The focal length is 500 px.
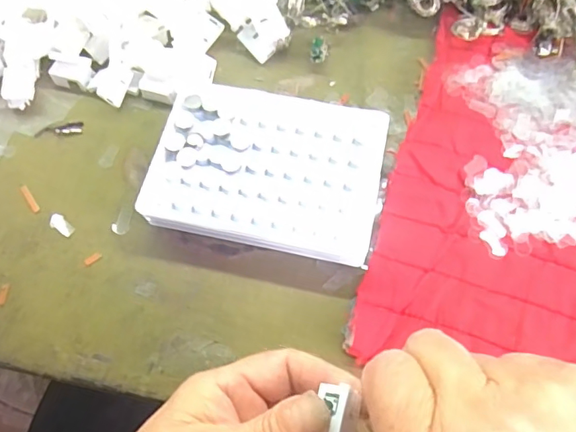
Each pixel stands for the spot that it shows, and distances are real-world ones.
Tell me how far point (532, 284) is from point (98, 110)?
295mm

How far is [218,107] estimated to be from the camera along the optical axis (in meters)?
0.304

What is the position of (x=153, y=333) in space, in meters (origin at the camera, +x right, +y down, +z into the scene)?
(-0.074, 0.064, 0.271)

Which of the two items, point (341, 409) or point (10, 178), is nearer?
point (341, 409)

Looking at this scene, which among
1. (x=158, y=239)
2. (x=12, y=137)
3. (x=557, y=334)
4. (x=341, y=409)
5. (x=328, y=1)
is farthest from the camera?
(x=328, y=1)

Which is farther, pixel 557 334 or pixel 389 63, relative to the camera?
pixel 389 63

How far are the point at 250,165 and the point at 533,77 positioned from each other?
203 millimetres

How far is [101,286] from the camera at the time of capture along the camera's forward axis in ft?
0.935

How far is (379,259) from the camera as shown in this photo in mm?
284

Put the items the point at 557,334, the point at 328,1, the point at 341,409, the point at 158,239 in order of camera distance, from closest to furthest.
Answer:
the point at 341,409, the point at 557,334, the point at 158,239, the point at 328,1

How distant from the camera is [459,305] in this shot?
0.274 meters

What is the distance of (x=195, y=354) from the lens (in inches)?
10.57

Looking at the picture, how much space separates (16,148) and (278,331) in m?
0.213

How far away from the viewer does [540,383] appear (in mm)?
156

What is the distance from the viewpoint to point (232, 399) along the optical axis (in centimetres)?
21.0

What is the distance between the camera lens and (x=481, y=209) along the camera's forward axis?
0.975 feet

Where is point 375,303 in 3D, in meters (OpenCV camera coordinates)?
(0.048, 0.048, 0.274)

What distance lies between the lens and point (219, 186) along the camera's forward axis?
11.22 inches

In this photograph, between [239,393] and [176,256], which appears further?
[176,256]

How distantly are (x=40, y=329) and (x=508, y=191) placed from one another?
0.284 meters

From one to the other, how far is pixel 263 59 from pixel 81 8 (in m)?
0.131

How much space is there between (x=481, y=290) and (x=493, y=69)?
0.521 ft

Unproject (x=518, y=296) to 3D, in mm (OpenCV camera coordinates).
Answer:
(126, 44, 277)
